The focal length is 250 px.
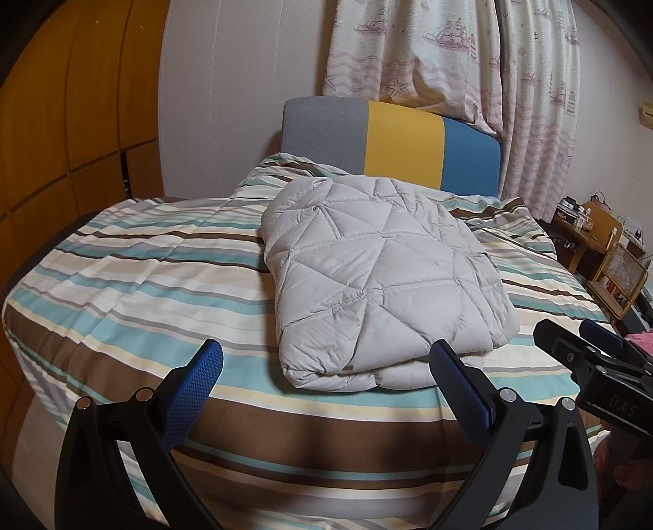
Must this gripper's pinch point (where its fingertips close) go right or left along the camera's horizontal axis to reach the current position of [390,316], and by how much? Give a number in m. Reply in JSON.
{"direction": "right", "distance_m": 0.053}

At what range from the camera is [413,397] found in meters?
0.23

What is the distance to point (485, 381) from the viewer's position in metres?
0.07

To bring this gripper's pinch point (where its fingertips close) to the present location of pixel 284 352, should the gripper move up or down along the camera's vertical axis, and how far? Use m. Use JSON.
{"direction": "down", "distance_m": 0.033}

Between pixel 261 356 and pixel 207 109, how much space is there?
5.071 feet

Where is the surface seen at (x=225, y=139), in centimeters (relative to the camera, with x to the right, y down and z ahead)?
(-60.6, -79.8, 127.9)

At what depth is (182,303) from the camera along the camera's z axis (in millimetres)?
309

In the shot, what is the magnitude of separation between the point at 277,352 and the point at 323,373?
0.08 meters

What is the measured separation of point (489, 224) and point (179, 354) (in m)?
1.18

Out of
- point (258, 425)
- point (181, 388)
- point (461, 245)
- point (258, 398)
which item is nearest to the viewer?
point (181, 388)

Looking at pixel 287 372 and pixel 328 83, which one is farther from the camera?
pixel 328 83

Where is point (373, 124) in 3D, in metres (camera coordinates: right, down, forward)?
(0.205, -0.657, 0.975)

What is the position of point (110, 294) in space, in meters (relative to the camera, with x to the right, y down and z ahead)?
(-0.347, 0.036, 0.295)

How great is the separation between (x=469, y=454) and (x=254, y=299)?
1.050 feet

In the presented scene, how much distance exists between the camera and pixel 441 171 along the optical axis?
104.5cm

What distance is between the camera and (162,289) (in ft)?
1.07

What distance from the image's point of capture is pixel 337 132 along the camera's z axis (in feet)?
3.25

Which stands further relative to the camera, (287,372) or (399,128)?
(399,128)

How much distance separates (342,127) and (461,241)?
89.6cm

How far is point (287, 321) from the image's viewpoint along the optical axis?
22.3 cm

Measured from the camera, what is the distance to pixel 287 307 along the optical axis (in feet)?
0.76

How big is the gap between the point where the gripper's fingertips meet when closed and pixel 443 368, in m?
0.06

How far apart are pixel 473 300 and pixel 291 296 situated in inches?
7.47

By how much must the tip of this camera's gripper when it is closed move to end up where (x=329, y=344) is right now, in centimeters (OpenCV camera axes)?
(0.3, 2.4, 6.9)

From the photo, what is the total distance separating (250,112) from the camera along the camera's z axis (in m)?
1.19

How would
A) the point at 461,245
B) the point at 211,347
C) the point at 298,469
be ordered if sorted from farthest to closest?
1. the point at 461,245
2. the point at 298,469
3. the point at 211,347

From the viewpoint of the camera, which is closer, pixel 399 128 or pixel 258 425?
pixel 258 425
